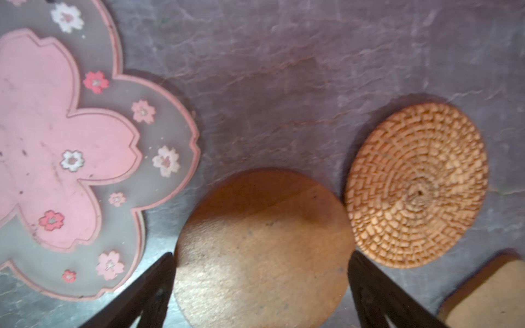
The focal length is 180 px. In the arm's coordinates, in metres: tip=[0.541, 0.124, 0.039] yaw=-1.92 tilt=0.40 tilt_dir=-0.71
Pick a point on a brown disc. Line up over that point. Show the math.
Brown disc: at (264, 216)
Spot straight below the gripper: (257, 253)
Offset right in the image ≈ 0.004 m
Offset up in the image ≈ 0.021 m
Image right, in the arm's axes = (cos(yaw), sin(yaw)) = (cos(-1.92), sin(-1.92)) = (-0.342, -0.940)
Image up, in the arm's axes = (-sin(yaw), cos(yaw)) = (0.940, -0.342)
Move = offset right · image right + offset up · image up = 0.004 · (-0.342, -0.940) + 0.021 · (0.940, -0.342) = (0.018, -0.011) m
New position = tip + move = (0.541, 0.124) + (0.018, -0.011) = (0.559, 0.113) m
Distance to move = √(0.018² + (-0.011)²) = 0.021 m
Lined up before moving (within 0.02 m)? 0.021 ≥ 0.02, so no
